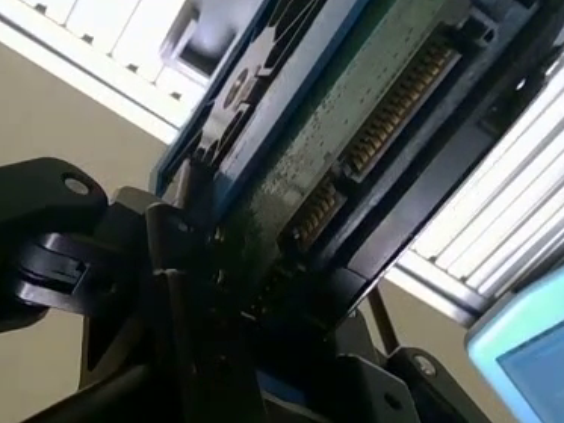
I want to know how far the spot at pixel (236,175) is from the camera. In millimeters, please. ~135 mm.
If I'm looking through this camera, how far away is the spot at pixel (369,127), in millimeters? ~108 mm.
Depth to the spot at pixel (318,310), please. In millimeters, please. ~116 mm.
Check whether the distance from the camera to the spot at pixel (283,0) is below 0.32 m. Yes.
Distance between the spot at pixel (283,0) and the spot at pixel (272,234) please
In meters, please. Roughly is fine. ~0.08 m.
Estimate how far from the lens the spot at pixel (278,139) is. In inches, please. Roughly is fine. ~5 in.
